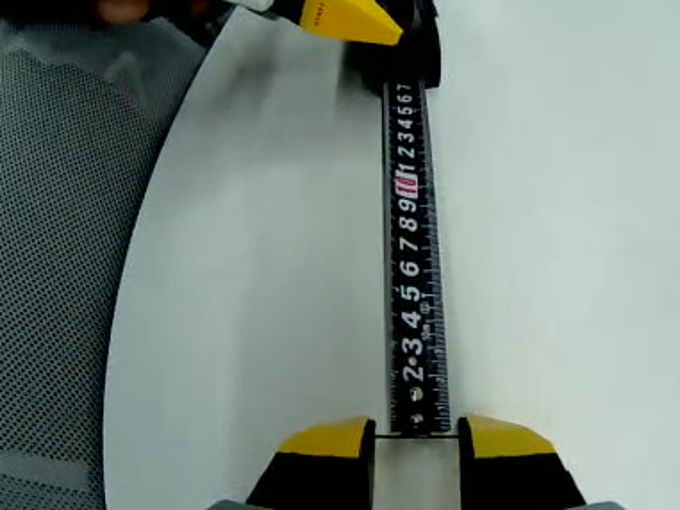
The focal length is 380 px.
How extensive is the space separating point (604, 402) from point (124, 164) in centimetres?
34.1

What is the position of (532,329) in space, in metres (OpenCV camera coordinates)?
(0.071, 0.029, 0.127)

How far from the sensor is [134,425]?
0.17 meters

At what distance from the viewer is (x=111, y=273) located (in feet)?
0.80

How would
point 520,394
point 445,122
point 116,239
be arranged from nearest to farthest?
1. point 520,394
2. point 445,122
3. point 116,239

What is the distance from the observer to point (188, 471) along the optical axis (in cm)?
15.3

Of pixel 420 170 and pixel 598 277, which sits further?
pixel 420 170

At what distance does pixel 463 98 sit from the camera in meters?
0.19

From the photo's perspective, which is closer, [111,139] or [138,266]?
[138,266]

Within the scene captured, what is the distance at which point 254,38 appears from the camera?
30.7 centimetres

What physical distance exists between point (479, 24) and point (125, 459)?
0.35 meters

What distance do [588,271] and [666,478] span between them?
9.3 centimetres

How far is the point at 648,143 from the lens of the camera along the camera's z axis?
0.443 feet

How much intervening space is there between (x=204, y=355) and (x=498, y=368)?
135mm

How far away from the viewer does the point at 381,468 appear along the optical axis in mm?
126

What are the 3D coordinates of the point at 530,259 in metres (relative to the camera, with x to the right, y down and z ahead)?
(0.076, 0.002, 0.138)

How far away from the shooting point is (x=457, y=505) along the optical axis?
0.11 m

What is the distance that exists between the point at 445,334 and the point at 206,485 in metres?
0.13

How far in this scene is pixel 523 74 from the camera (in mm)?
179

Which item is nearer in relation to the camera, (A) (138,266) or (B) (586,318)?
(B) (586,318)

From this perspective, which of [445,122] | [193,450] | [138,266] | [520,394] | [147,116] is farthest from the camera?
[147,116]

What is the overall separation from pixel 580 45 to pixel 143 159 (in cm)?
33.6

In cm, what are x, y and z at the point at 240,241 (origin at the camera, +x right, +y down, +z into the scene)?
(-5.3, -0.7, 19.7)
